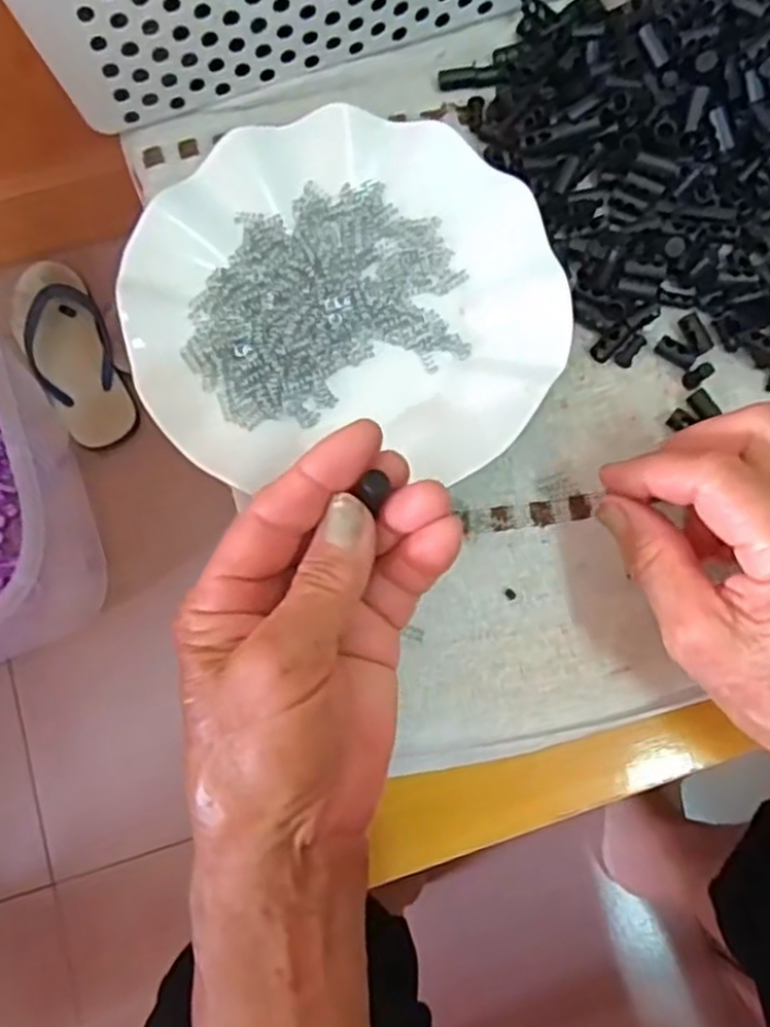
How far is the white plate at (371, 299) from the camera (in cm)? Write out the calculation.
Endpoints: (116, 305), (573, 305)
Real size ~ 20.2 cm
Size in the image = 573 - 116 = 457 px
Focal length ~ 760 px
Depth = focal length * real size / size in the image = 760 * 20.2 / 457 = 33.6 cm
